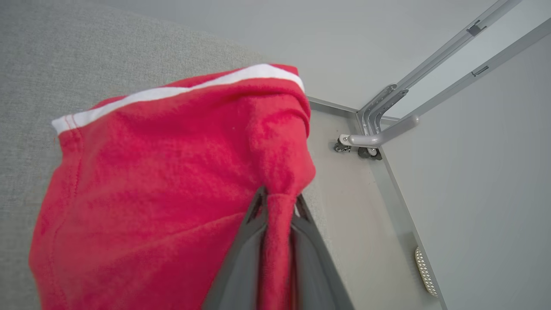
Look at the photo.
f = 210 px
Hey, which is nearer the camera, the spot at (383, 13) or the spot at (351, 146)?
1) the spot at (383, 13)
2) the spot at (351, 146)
1
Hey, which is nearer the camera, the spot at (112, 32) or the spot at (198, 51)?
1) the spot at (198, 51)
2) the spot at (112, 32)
2
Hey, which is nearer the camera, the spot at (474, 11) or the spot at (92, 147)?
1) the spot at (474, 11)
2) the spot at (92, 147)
2
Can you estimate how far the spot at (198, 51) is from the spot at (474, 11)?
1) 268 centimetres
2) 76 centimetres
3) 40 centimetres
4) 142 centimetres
2
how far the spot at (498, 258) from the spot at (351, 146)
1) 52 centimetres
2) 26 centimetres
1
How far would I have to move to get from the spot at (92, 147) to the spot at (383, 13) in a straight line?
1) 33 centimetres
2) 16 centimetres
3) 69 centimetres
3
